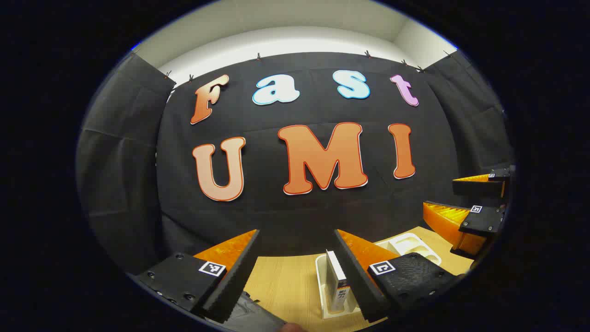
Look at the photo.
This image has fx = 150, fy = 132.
Q1. distance from camera to the spot at 229,184? (in inches) Return JSON.
A1. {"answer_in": 24.7}

Q2. What's the distance between the spot at 380,97 and the spot at 396,101? (in inches) Return JSON.
A2. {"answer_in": 4.4}

Q3. please estimate depth for the spot at 380,97
(in inches) Return JSON.
A3. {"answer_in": 23.3}

Q4. Not the pixel distance, the real one: how far is the spot at 183,243 from the spot at 229,184? (in inches) Return JSON.
A4. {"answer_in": 24.0}

Q5. Where along the depth axis is the spot at 416,159, counting from the camera? (in inches) Return JSON.
A5. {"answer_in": 22.9}

Q6. Tell me the distance from the viewpoint to the spot at 183,243. (in inches) Return JSON.
A6. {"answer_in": 24.3}

Q7. I want to know how far the spot at 365,234 is from the camera. (in inches) Return JSON.
A7. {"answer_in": 23.5}

Q8. How long would a straight line from the spot at 365,234 to the spot at 416,159 be? (in inches) Return JSON.
A8. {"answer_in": 20.4}

